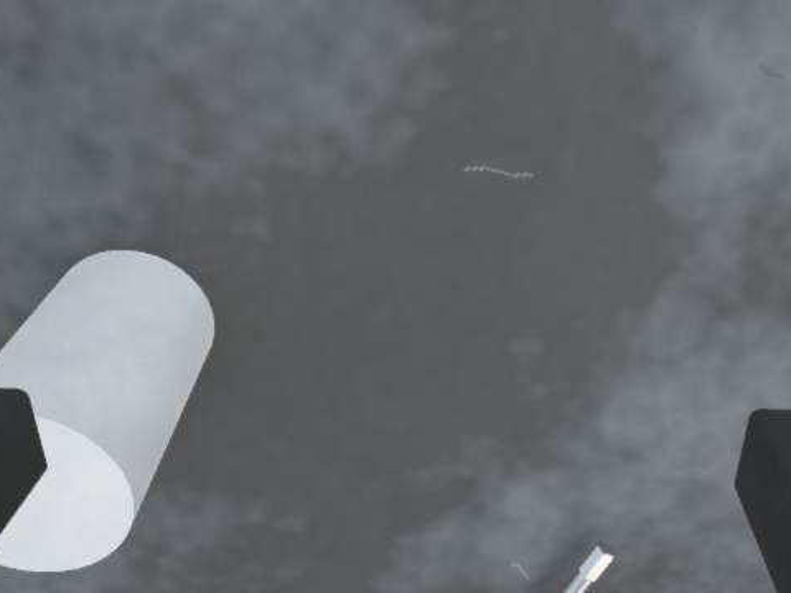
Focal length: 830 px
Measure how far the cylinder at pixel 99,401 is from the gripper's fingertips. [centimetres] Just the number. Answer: 6.2
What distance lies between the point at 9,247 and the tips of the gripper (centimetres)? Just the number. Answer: 12.0
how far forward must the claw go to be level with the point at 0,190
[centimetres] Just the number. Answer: 7.6
